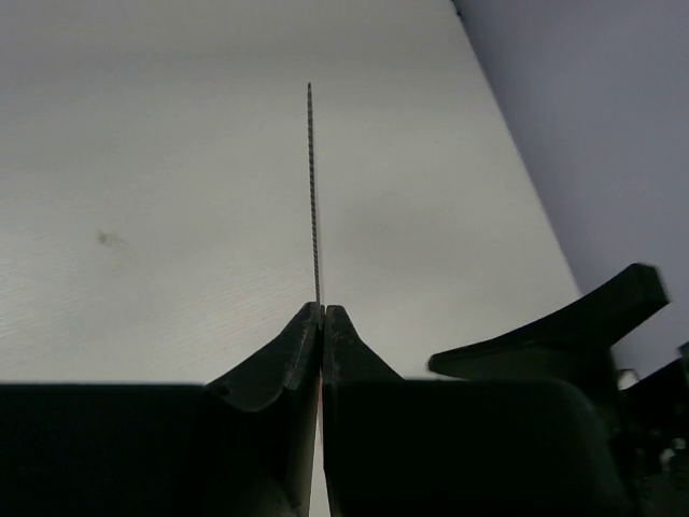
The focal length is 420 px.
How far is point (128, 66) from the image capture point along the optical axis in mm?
392

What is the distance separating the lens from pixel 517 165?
67.4 cm

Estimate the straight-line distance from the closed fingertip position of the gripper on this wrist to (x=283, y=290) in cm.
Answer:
27.3

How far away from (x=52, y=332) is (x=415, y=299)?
0.358 meters

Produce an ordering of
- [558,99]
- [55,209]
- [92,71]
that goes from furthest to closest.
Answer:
[558,99] → [92,71] → [55,209]

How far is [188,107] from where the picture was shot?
413 millimetres

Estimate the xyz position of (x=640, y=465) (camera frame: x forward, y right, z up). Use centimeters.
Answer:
(18.5, 13.3, -8.9)

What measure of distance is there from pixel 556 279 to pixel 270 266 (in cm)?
47.1

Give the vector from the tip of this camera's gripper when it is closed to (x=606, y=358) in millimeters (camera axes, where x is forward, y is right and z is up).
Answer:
(60, 139, -30)

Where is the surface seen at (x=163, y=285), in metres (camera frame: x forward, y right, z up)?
(0.361, -0.153, -0.018)

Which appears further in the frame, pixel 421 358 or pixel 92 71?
pixel 421 358

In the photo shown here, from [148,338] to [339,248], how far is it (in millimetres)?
212

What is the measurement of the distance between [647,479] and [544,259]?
52.3cm

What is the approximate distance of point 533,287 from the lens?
24.38 inches

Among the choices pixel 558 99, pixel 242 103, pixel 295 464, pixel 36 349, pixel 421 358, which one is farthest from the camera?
pixel 558 99

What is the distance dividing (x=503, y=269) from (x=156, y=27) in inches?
20.18

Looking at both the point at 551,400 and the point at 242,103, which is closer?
the point at 551,400

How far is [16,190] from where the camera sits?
32.4 centimetres

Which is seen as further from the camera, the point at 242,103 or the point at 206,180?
the point at 242,103

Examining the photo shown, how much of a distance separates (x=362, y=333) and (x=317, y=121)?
0.249 m

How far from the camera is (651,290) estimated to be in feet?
0.588

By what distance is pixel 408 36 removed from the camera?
2.012ft

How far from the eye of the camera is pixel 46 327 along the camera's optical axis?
313 millimetres

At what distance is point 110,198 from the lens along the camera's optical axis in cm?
35.7

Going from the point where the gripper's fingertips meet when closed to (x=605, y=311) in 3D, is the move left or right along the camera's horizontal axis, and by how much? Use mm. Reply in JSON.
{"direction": "right", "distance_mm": 128}

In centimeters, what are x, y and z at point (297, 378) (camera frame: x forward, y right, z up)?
(8.2, -0.8, -2.2)

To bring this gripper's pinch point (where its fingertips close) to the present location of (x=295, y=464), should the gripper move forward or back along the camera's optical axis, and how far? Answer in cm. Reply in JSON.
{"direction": "back", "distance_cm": 8.3}
